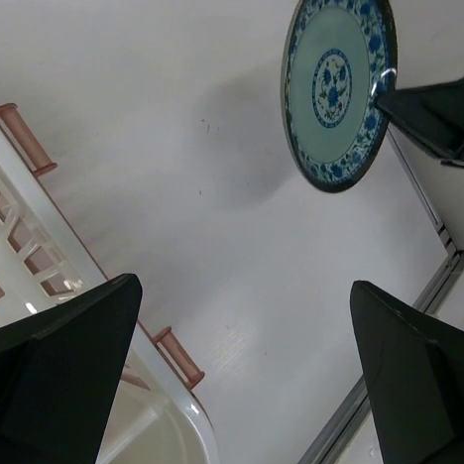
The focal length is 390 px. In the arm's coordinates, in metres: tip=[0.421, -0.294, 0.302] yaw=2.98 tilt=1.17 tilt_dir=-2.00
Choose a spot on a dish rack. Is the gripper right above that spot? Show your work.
Dish rack: pixel (15, 260)
Spot straight below the gripper: (102, 307)
Error right in the image ~ -0.080 m
Error up in the image ~ 0.038 m
Image right, in the arm's axes = (cos(yaw), sin(yaw)) = (cos(2.98), sin(2.98)) = (-0.987, 0.161)
Image up, in the arm's axes = (-sin(yaw), cos(yaw)) = (-0.161, -0.987)
Move = error right * image right + error up * image up = -0.080 * (-0.987, 0.161) + 0.038 * (-0.161, -0.987) = (0.073, -0.050) m
New position = tip + move = (0.421, -0.294) + (0.073, -0.050) = (0.494, -0.344) m
Distance to move = sqrt(0.073**2 + (-0.050)**2) = 0.088 m
Lined up (within 0.02 m)? 0.088 >= 0.02, so no
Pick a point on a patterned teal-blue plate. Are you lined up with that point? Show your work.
Patterned teal-blue plate: pixel (341, 45)
Spot straight below the gripper: (102, 307)
Error right in the image ~ 0.111 m
Error up in the image ~ 0.190 m
Image right, in the arm's axes = (cos(yaw), sin(yaw)) = (cos(2.98), sin(2.98)) = (-0.987, 0.161)
Image up, in the arm's axes = (-sin(yaw), cos(yaw)) = (-0.161, -0.987)
Move = error right * image right + error up * image up = 0.111 * (-0.987, 0.161) + 0.190 * (-0.161, -0.987) = (-0.140, -0.170) m
New position = tip + move = (0.421, -0.294) + (-0.140, -0.170) = (0.281, -0.464) m
Distance to move = sqrt((-0.140)**2 + (-0.170)**2) = 0.220 m
Lined up (within 0.02 m)? 0.220 >= 0.02, so no
